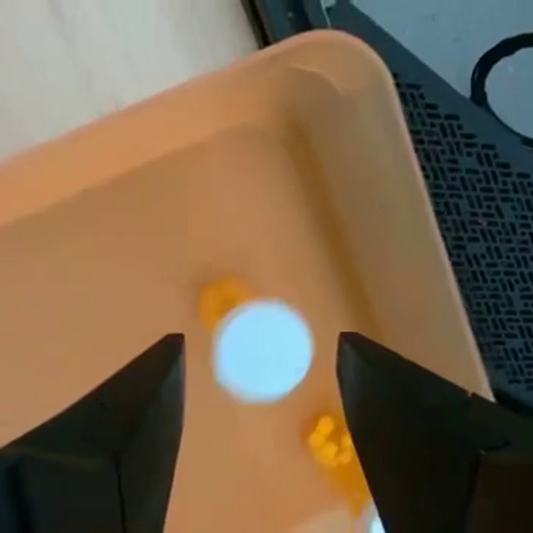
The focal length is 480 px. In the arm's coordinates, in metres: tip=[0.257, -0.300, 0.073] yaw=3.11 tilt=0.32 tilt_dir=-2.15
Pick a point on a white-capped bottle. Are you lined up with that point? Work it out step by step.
White-capped bottle: pixel (262, 353)
Where the gripper would land: (242, 333)
Error right in the image ≈ 0.005 m
Error up in the image ≈ -0.005 m
Image right, in the arm's axes = (cos(yaw), sin(yaw)) = (cos(3.11), sin(3.11)) = (-1.000, 0.032)
Image up, in the arm's axes = (-sin(yaw), cos(yaw)) = (-0.032, -1.000)
Move = error right * image right + error up * image up = 0.005 * (-1.000, 0.032) + (-0.005) * (-0.032, -1.000) = (-0.005, 0.005) m
Goal = tip + move = (0.257, -0.300) + (-0.005, 0.005) = (0.252, -0.295) m
Length of the move = sqrt((-0.005)^2 + 0.005^2) = 0.007 m
Lined up (within 0.02 m)? 0.007 < 0.02, so yes
